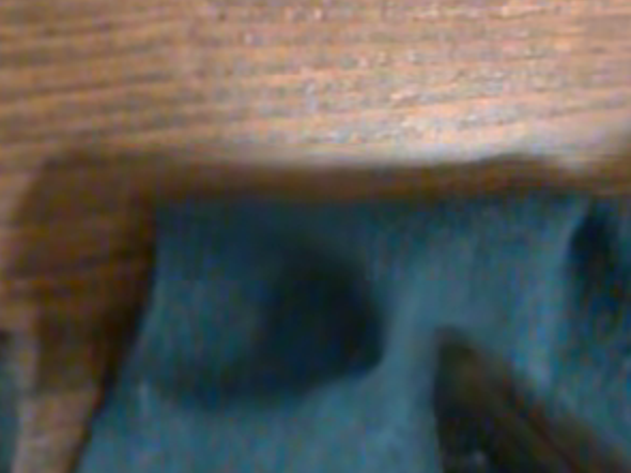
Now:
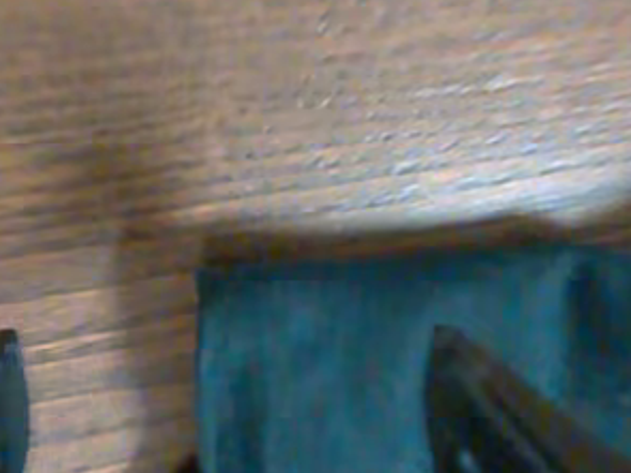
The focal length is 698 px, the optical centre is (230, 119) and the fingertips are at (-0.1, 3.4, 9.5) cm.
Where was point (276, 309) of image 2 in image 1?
[248, 255]
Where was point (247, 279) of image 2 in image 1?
[214, 220]
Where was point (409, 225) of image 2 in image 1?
[402, 165]
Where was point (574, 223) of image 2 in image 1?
[580, 172]
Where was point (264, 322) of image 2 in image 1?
[232, 270]
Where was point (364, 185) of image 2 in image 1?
[356, 116]
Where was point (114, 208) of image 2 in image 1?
[60, 127]
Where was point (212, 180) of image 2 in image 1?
[182, 100]
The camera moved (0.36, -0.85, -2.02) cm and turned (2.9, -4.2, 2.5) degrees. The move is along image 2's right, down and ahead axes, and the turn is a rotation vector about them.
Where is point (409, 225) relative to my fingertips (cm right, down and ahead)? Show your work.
Same point in image 1: (402, 165)
Lens distortion: small
Corrected for the turn = (402, 165) rotated by (-2.9, 4.2, -2.5) degrees = (461, 193)
Disparity in x = 461 - 409 = 52 px
Pixels from centre = 461 - 230 = 231 px
Depth = (focal length * move right - pixels from centre * move ahead) / disparity = (698 * 0.36 - 231 * (-2.02)) / 52 = (251.28 - (-466.62)) / 52 = 717.9 / 52 = 13.8 cm
Right of the camera = (x - centre x) * depth / focal length = (409 - 230) * 13.8 / 698 = 3.5 cm
Down from the camera = (y - centre y) * depth / focal length = (225 - 119) * 13.8 / 698 = 2.1 cm
From the fingertips = (right, down, depth) - fingertips = (3.5, 2.1, 13.8) - (-0.1, 3.4, 9.5) = (3.6, -1.3, 4.3) cm
Would the fingertips close on that exact spot? no
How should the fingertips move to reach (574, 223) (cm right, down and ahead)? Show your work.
Same point in image 1: (580, 172)
Lens distortion: small
Corrected for the turn = (580, 172) rotated by (-2.9, 4.2, -2.5) degrees = (651, 193)
Disparity in x = 651 - 574 = 77 px
Pixels from centre = 651 - 230 = 421 px
Depth = (focal length * move right - pixels from centre * move ahead) / disparity = (698 * 0.36 - 421 * (-2.02)) / 77 = (251.28 - (-850.42)) / 77 = 1101.7 / 77 = 14.3 cm
Right of the camera = (x - centre x) * depth / focal length = (574 - 230) * 14.3 / 698 = 7.0 cm
Down from the camera = (y - centre y) * depth / focal length = (223 - 119) * 14.3 / 698 = 2.1 cm
From the fingertips = (right, down, depth) - fingertips = (7.0, 2.1, 14.3) - (-0.1, 3.4, 9.5) = (7.1, -1.3, 4.8) cm
Would the fingertips close on that exact spot? no
